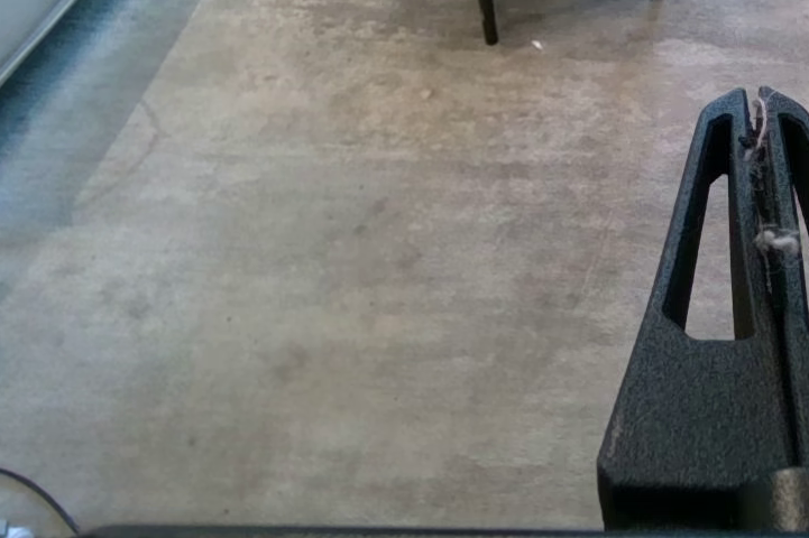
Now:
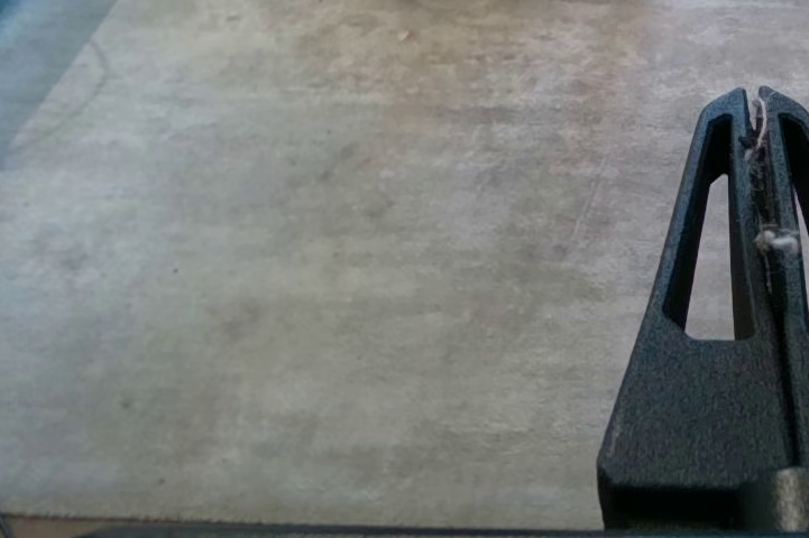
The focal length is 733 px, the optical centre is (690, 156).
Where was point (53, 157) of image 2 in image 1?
[114, 212]
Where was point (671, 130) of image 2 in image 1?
[672, 184]
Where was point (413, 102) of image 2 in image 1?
[437, 158]
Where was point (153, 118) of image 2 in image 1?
[201, 175]
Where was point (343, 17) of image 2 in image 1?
[371, 76]
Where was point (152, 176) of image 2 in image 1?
[203, 230]
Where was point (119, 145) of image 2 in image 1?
[172, 200]
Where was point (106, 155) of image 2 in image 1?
[161, 210]
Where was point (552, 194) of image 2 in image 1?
[565, 245]
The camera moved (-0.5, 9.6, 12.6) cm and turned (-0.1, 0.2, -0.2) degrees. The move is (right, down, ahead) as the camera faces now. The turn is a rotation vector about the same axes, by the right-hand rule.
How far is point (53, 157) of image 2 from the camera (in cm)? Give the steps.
Match in image 1: (114, 212)
Lens distortion: too large to triangulate
Depth ≈ 118.8 cm
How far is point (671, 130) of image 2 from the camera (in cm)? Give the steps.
Match in image 1: (672, 184)
Lens distortion: small
Corrected for the turn = (672, 184) rotated by (0.1, -0.2, 0.2) degrees = (669, 183)
Disparity in y = 183 - 130 = 53 px
Pixels from centre = 183 - 156 = 27 px
Depth = (focal length * move down - pixels from centre * move ahead) / disparity = (733 * 9.6 - 27 * 12.6) / 53 = (7036.8 - 340.2) / 53 = 6696.6 / 53 = 126.4 cm
